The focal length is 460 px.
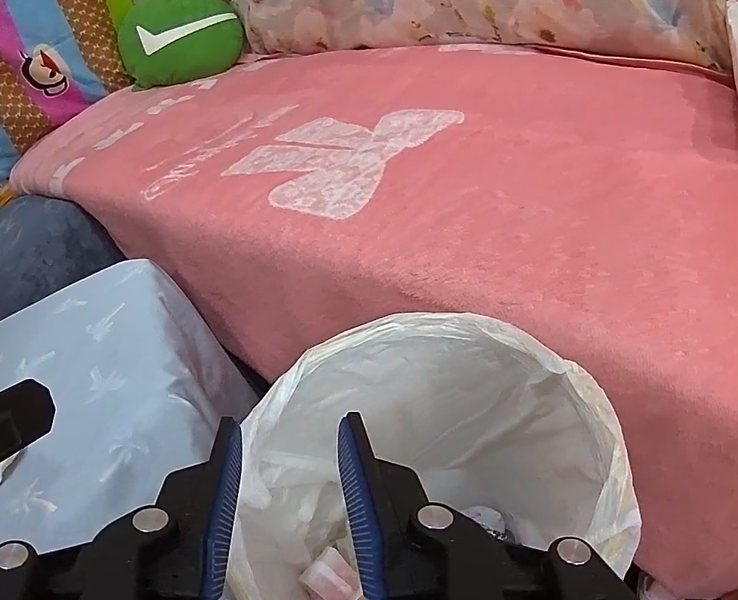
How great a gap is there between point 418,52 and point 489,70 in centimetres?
20.2

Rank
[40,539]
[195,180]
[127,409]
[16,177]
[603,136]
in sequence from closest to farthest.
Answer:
1. [40,539]
2. [127,409]
3. [603,136]
4. [195,180]
5. [16,177]

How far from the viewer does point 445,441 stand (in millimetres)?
400

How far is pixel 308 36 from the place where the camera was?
102.1cm

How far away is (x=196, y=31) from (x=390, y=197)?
97.8 cm

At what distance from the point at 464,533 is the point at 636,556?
385mm

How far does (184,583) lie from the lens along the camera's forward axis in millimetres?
62

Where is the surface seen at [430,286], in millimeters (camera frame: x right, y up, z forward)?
(45, 10, 339)

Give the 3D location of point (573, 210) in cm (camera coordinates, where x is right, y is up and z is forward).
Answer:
(17.9, 7.7, 36.9)

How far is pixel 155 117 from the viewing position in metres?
0.81

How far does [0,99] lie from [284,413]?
1078mm

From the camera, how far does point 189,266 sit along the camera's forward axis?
536mm

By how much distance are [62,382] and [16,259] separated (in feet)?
1.55

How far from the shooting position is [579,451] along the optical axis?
0.897 feet

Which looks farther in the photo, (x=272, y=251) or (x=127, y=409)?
(x=272, y=251)

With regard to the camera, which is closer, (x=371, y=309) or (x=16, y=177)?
(x=371, y=309)

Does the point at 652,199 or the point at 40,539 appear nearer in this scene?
the point at 40,539

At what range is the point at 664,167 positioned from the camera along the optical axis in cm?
39.6

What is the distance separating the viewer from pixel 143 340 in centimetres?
38.5

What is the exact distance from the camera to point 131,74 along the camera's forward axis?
1063 mm

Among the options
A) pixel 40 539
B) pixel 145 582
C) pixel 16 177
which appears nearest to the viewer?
pixel 145 582

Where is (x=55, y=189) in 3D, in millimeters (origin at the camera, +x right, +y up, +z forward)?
(-601, 229, 735)

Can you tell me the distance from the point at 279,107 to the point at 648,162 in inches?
21.60
